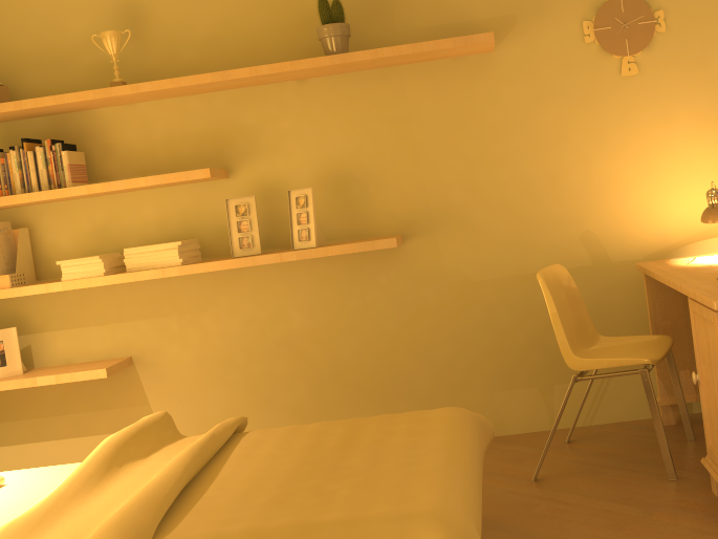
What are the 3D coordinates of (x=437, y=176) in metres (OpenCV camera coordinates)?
(0.36, -0.42, 4.19)

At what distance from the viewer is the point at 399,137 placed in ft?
13.8

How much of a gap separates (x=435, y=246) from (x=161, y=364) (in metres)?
1.39

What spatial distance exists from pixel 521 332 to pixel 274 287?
3.79ft

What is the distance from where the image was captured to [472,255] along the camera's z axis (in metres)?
4.20

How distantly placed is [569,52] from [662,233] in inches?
35.8

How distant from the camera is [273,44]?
4.24 meters

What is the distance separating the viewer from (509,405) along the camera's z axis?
424 cm

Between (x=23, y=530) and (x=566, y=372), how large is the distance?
8.29 ft

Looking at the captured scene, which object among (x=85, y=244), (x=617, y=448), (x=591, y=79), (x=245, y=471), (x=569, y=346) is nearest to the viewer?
(x=245, y=471)

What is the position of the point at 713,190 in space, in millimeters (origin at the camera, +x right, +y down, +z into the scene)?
(1403, -312, 3586)

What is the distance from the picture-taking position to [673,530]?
9.40 feet

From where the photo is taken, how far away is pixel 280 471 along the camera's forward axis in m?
2.64

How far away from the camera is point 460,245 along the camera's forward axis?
13.8ft

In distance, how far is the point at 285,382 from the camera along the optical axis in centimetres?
437

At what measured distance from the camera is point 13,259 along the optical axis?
437 cm

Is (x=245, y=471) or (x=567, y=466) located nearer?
(x=245, y=471)

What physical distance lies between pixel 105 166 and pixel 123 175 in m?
0.09

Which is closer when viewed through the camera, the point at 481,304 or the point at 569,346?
the point at 569,346

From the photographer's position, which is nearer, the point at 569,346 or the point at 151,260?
the point at 569,346

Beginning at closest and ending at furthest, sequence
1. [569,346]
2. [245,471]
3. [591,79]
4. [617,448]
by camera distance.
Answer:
[245,471], [569,346], [617,448], [591,79]

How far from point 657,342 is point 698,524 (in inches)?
37.4

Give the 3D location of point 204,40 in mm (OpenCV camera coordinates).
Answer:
(-704, -1050, 4282)
